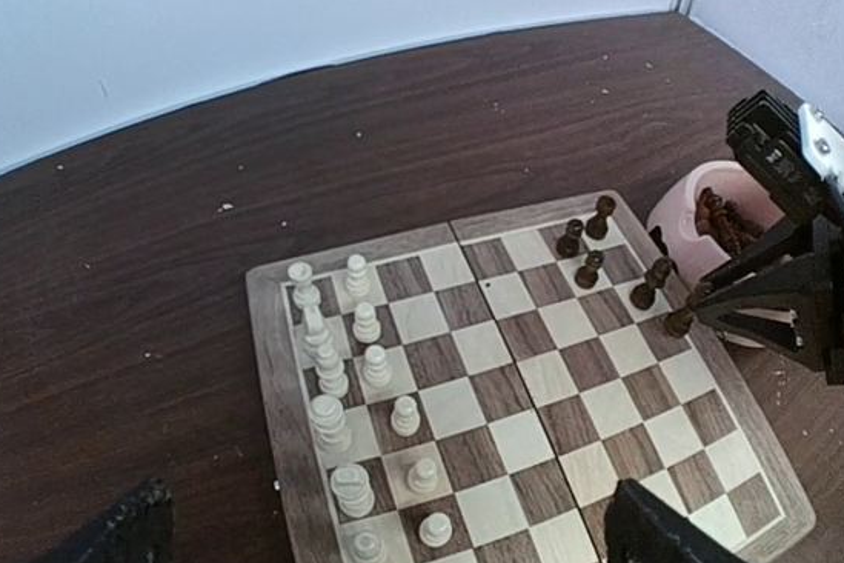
Prompt: Relative to my fingertips, how far to the side is the checkered board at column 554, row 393?
Response: 9.2 cm to the right

Prompt: What's the range from the camera to the checkered board?
Response: 27.5 cm

